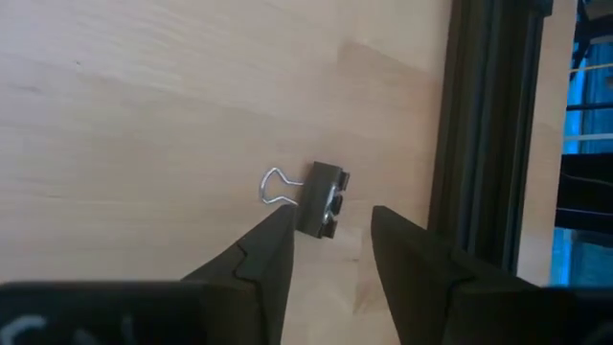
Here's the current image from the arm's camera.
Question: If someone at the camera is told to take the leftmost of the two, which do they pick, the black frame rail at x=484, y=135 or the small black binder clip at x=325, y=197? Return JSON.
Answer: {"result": "the small black binder clip"}

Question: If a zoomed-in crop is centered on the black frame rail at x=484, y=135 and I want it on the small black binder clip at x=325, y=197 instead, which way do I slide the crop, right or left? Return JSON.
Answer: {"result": "left"}

